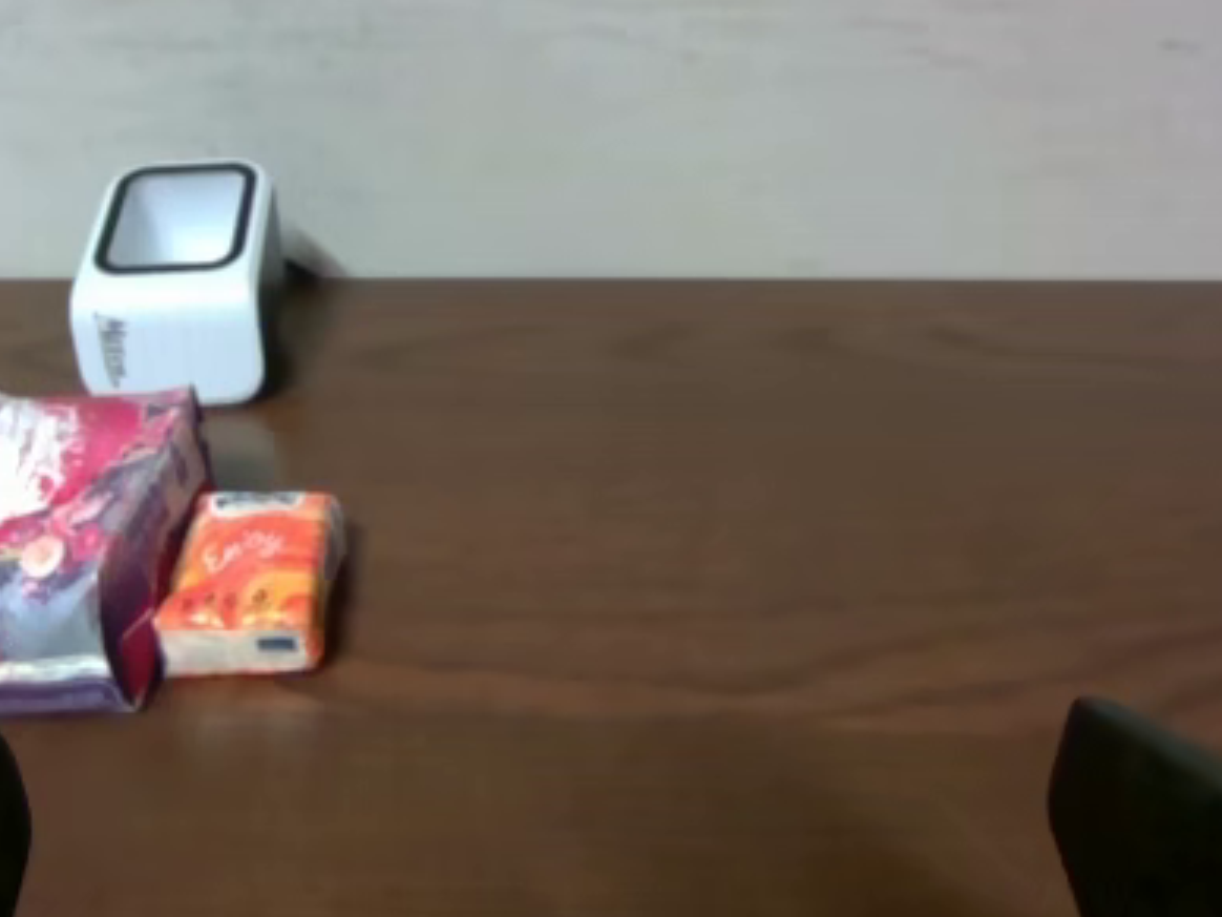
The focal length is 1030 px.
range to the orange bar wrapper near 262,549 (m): 0.344
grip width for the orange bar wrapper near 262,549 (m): 0.051
